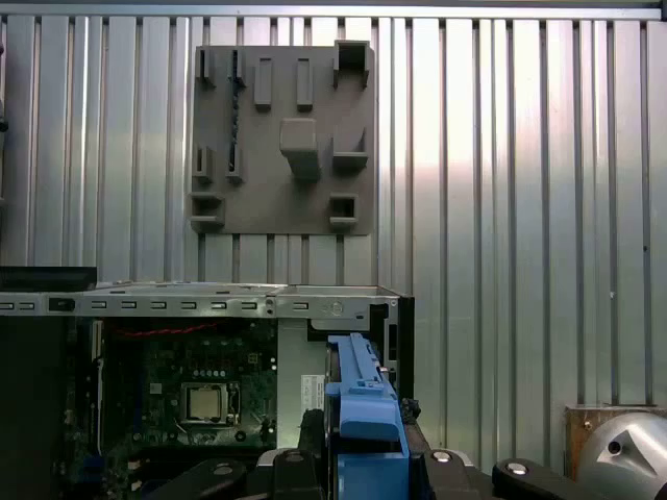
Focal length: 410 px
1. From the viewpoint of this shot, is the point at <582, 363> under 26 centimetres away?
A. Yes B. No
B.
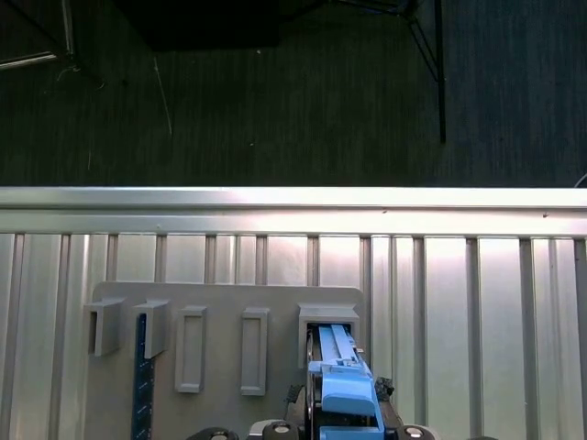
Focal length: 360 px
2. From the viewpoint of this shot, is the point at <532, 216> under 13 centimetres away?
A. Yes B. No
B.
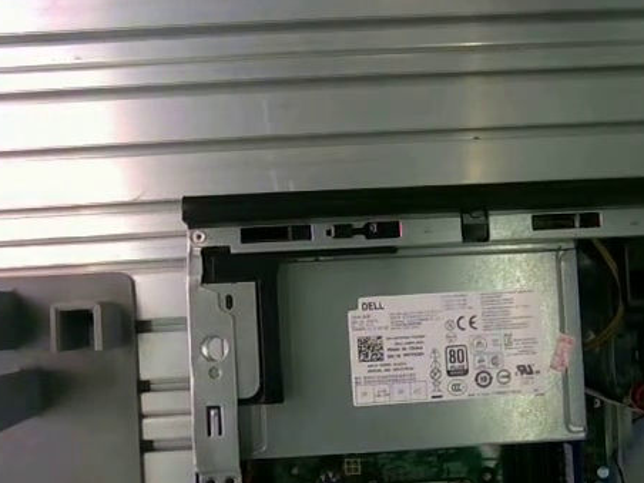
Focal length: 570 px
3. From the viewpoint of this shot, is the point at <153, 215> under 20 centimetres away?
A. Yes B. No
B.
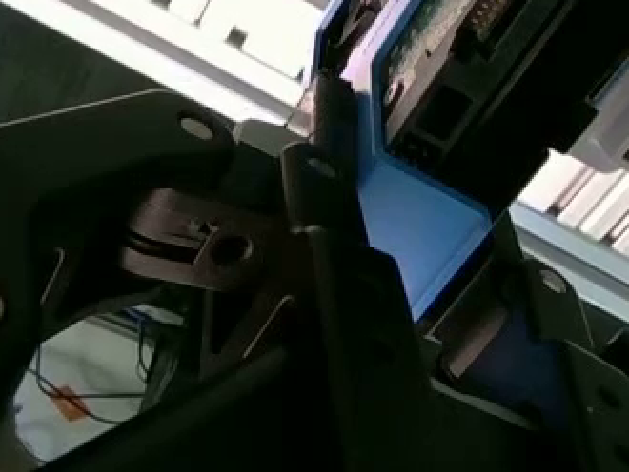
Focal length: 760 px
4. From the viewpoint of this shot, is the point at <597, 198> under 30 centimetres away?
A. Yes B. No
B.
